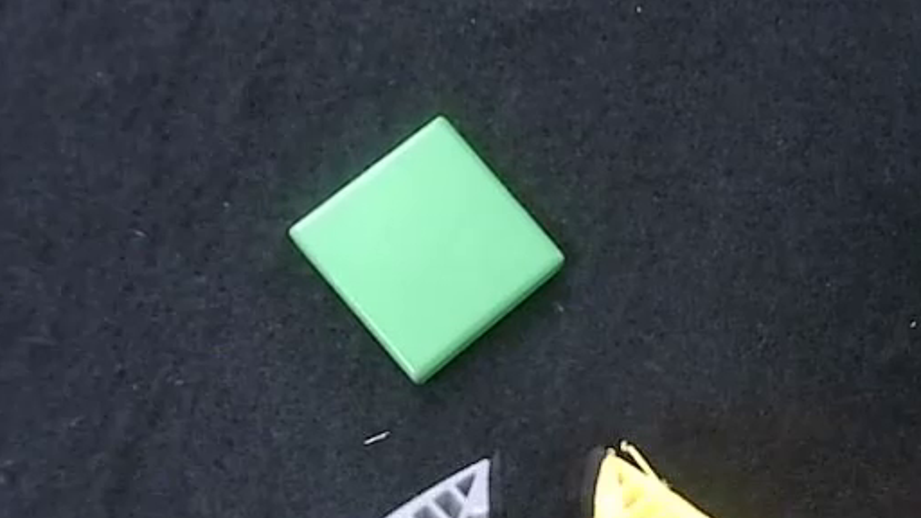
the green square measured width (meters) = 0.033
